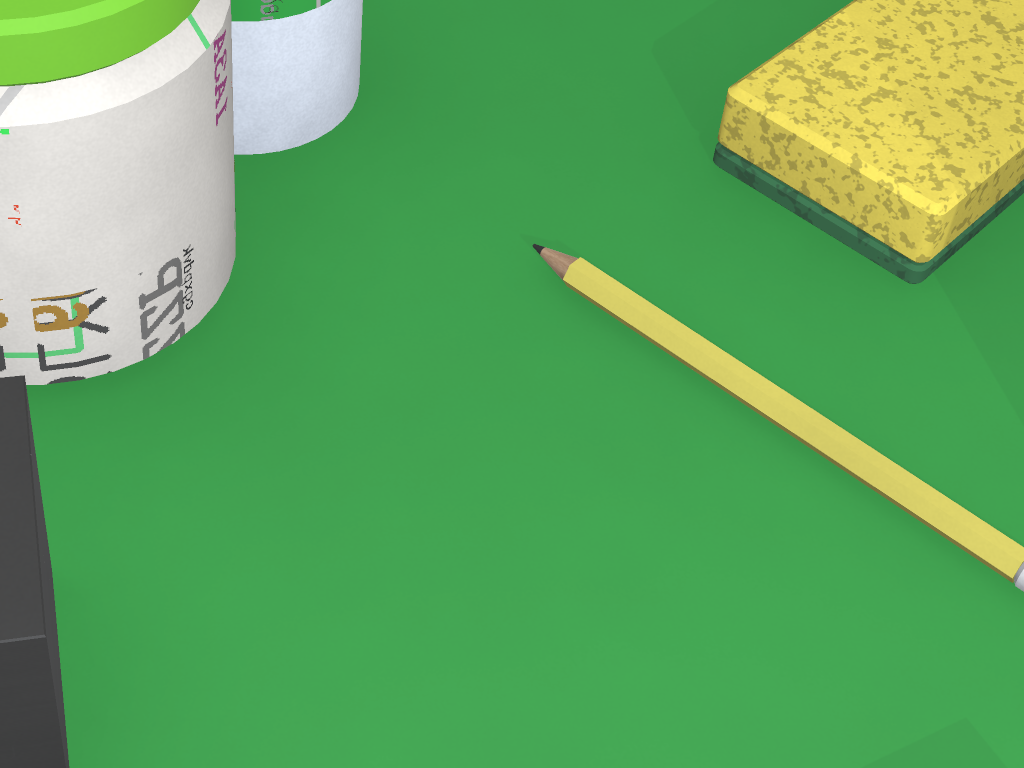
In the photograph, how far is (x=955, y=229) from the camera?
454 millimetres

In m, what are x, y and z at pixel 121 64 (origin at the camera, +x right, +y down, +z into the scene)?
(-0.074, -0.060, 0.359)

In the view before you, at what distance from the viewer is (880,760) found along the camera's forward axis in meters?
0.363

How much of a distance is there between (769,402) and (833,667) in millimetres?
66

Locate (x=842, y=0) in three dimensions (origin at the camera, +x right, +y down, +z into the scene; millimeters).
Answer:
(94, -109, 537)

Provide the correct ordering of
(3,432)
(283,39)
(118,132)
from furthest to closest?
1. (283,39)
2. (118,132)
3. (3,432)

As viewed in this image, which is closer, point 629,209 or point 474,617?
point 474,617

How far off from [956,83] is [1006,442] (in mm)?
100

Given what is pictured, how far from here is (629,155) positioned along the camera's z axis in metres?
0.481

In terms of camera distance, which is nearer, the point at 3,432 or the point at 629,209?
the point at 3,432

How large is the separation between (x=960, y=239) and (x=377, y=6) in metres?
0.169

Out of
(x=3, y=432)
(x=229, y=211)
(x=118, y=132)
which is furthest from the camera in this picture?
(x=229, y=211)

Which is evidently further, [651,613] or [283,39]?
[283,39]

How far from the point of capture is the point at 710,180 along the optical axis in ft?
1.565

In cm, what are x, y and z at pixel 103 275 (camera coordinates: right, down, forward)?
(-8.3, -2.2, 38.5)

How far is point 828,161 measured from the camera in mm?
453

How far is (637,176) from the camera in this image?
1.560 feet

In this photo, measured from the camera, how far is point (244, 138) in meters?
0.464

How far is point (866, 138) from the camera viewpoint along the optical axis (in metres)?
0.454

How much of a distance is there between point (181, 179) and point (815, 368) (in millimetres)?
150

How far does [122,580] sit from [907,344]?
18.9 cm

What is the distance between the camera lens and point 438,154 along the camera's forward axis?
0.474 metres

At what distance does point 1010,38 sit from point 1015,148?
44mm
